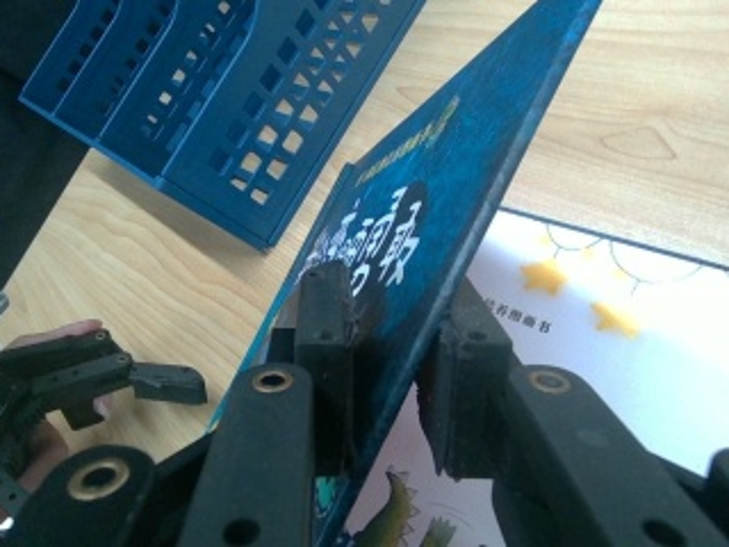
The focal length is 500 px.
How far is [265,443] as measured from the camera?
0.193ft

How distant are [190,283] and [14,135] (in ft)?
3.159

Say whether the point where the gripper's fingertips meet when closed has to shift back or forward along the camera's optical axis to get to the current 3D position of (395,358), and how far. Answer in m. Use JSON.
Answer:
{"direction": "back", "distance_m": 0.028}

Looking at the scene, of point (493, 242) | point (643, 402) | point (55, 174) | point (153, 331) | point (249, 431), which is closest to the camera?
point (249, 431)

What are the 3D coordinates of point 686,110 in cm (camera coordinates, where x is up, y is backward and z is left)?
(7.0, -21.9, -13.8)

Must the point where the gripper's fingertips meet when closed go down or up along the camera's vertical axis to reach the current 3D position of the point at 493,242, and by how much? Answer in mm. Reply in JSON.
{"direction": "up", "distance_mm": 21}

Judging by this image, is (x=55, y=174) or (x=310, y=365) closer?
(x=310, y=365)

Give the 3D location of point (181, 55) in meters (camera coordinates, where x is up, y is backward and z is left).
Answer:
(0.136, -0.303, 0.115)

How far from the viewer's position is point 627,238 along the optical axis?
0.212 m

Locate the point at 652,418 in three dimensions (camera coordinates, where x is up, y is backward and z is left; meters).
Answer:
(-0.053, -0.186, -0.105)

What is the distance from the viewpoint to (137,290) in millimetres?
363

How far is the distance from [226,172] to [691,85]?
222mm

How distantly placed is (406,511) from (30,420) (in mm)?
185

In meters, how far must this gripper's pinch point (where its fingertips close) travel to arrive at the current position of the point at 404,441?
0.134

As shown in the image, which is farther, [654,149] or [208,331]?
[208,331]

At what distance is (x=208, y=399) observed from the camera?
292mm

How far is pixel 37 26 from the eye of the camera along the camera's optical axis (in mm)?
977

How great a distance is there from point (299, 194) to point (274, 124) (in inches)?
1.92

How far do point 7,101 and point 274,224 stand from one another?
1014mm

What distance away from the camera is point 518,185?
0.245 meters

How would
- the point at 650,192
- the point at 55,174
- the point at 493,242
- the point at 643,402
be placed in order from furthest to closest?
1. the point at 55,174
2. the point at 493,242
3. the point at 650,192
4. the point at 643,402

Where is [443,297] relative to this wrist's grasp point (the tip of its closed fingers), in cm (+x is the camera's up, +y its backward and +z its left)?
(0.2, 3.2, -1.0)

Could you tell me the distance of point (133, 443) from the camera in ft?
1.017

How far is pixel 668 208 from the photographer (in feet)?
0.685

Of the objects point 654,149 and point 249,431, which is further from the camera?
point 654,149

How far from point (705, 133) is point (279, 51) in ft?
0.675

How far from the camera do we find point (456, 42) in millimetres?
296
